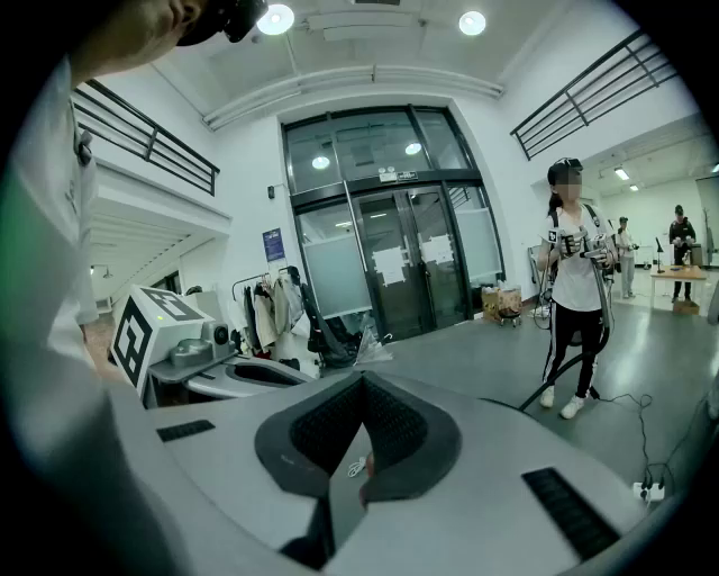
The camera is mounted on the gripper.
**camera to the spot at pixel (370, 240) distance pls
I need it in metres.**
2.58 m

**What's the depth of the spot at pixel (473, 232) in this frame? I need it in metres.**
2.64 m

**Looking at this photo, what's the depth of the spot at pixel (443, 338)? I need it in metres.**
2.36 m

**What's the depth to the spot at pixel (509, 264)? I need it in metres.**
2.47 m

